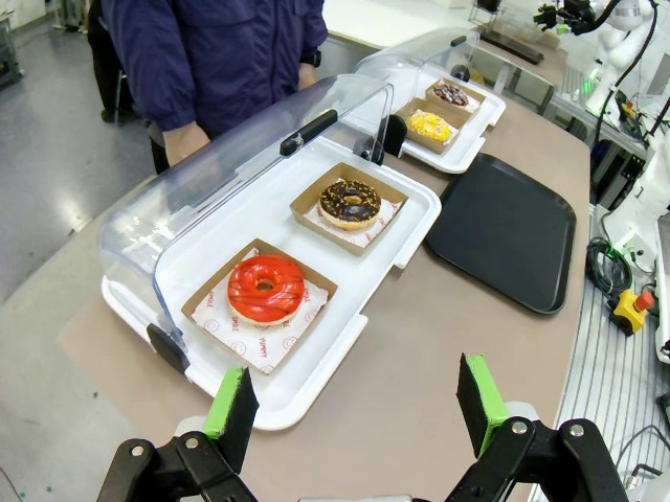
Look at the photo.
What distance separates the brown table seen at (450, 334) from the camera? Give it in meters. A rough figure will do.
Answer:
0.49 m
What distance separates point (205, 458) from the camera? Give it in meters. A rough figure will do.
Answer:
0.09 m
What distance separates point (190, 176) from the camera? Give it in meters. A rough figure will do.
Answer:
0.35 m
